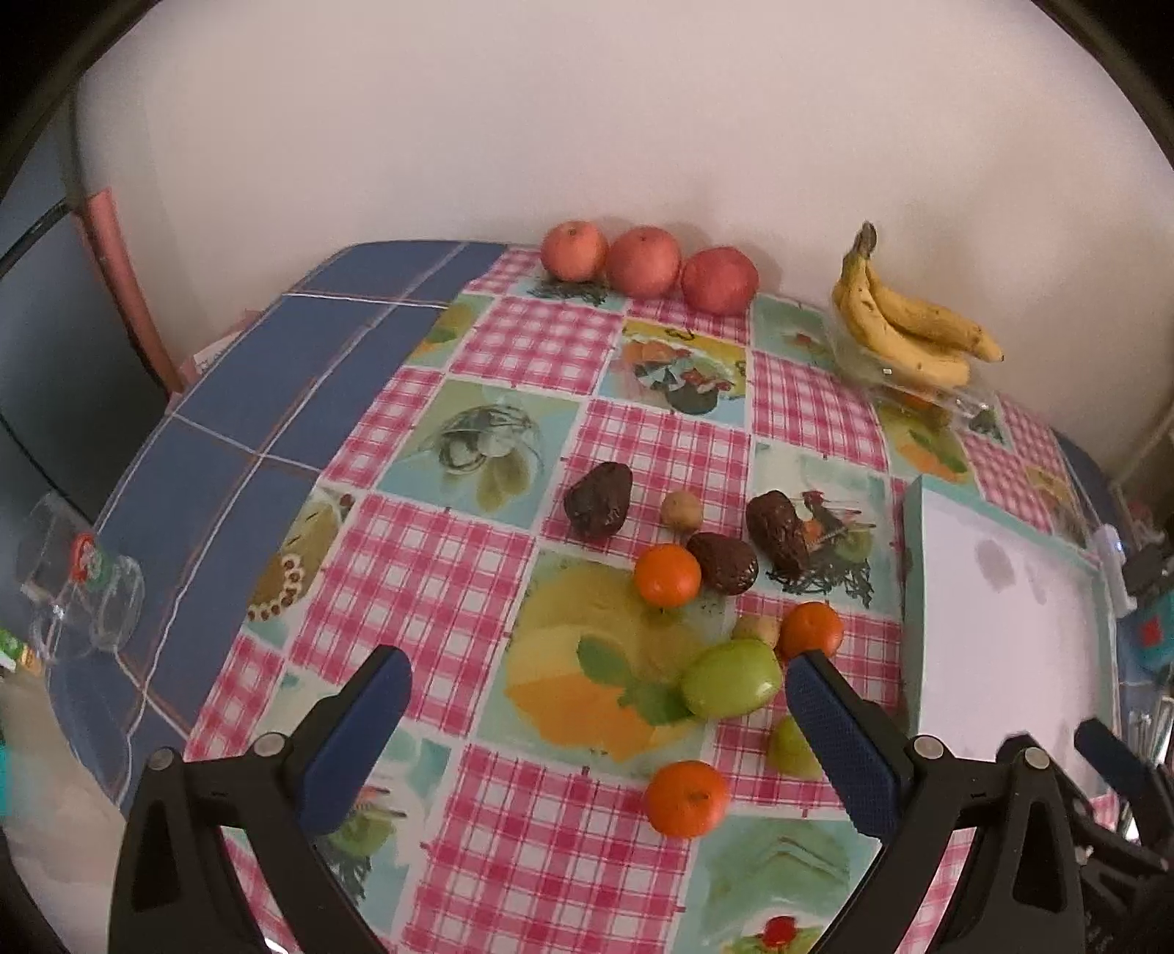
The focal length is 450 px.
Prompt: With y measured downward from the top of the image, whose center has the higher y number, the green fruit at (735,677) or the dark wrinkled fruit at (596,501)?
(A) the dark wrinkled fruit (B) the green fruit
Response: B

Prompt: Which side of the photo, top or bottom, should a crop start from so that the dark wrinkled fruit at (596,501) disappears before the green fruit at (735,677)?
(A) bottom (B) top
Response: B

